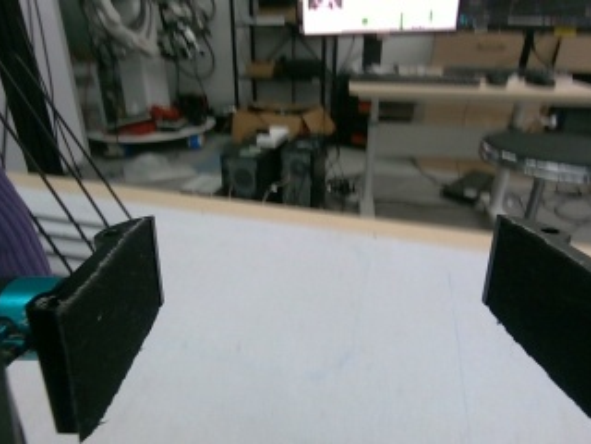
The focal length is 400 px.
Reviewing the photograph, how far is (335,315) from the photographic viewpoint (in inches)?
12.18

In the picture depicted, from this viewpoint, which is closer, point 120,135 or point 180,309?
point 180,309

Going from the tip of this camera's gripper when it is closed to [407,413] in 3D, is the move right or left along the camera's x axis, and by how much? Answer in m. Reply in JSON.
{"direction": "right", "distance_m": 0.060}

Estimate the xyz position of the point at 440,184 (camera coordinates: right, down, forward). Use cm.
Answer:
(84.4, -22.2, 237.4)

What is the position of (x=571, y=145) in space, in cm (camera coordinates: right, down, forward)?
(70.0, -19.5, 103.8)

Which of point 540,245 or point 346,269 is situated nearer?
point 540,245

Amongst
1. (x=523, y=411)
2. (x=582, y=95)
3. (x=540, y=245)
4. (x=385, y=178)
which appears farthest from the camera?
(x=385, y=178)

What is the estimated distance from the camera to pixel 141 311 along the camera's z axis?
0.089 m

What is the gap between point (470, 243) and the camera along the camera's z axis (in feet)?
1.391

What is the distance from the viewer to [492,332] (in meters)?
0.295

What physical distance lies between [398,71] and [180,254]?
1.478 m

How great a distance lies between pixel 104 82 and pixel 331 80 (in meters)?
1.651

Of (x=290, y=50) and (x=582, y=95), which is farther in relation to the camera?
(x=290, y=50)

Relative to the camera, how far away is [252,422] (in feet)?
0.743

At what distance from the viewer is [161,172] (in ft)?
8.158

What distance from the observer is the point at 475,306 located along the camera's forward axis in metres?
0.322

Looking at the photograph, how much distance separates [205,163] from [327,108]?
1.000 metres

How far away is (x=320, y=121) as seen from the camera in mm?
2736

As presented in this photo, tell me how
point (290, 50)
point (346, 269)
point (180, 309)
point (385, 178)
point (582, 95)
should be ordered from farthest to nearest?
point (290, 50) > point (385, 178) > point (582, 95) > point (346, 269) > point (180, 309)

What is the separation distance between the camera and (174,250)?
392mm

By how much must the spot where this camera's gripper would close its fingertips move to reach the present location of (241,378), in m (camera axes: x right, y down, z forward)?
(-0.040, 0.093, 0.142)

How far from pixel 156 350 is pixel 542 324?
0.817 ft

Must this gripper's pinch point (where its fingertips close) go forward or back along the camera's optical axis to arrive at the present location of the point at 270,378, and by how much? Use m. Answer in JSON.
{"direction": "forward", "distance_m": 0.142}

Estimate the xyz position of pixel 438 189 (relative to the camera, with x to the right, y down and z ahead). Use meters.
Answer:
(0.806, -0.183, 2.295)

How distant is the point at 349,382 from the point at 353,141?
279.1cm

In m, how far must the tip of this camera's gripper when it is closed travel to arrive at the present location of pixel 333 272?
0.254

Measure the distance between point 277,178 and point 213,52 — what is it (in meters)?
1.946
